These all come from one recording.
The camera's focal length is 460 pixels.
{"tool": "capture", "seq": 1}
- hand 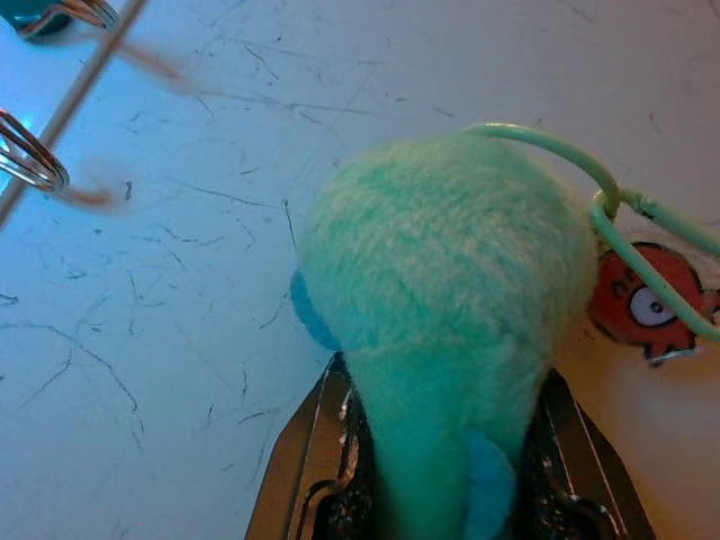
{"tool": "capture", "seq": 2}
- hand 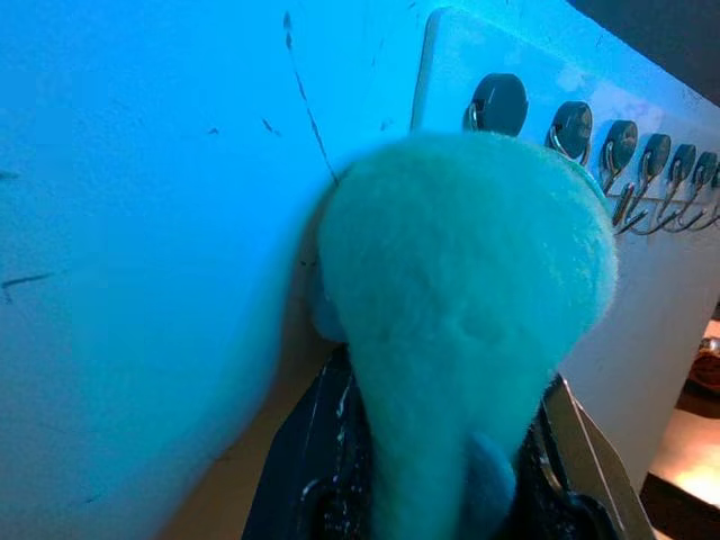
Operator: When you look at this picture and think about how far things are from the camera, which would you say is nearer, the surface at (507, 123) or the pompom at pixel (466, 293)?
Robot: The pompom at pixel (466, 293)
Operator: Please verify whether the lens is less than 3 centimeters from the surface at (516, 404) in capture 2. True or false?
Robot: False
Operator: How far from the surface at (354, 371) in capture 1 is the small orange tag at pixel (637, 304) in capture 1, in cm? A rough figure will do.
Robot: About 7 centimeters
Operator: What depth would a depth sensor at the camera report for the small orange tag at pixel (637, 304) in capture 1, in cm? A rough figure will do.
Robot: About 10 centimeters
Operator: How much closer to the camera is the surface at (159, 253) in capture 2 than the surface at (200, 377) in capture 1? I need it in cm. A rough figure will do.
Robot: 3 centimeters
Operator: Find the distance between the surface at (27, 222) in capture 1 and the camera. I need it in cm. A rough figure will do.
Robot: About 13 centimeters
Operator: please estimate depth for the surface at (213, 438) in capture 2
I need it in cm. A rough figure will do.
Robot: About 10 centimeters
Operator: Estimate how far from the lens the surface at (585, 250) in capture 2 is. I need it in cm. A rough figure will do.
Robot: About 7 centimeters
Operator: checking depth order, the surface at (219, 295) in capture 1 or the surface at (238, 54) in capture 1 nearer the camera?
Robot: The surface at (219, 295) in capture 1
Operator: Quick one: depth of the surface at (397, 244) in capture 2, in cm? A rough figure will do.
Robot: About 7 centimeters
